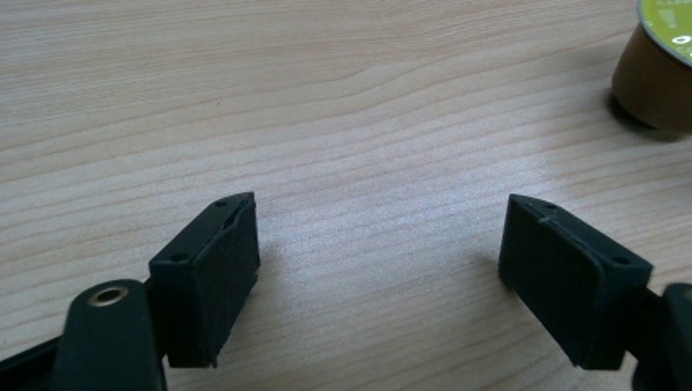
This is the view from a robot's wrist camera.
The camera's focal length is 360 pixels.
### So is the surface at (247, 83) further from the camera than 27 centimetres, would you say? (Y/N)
N

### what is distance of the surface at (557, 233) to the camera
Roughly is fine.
Estimated at 7 centimetres.

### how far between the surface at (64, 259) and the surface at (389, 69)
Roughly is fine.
Just about 13 centimetres.

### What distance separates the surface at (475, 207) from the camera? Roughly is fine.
Somewhere near 12 centimetres.

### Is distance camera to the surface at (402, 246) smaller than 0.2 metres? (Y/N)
Y

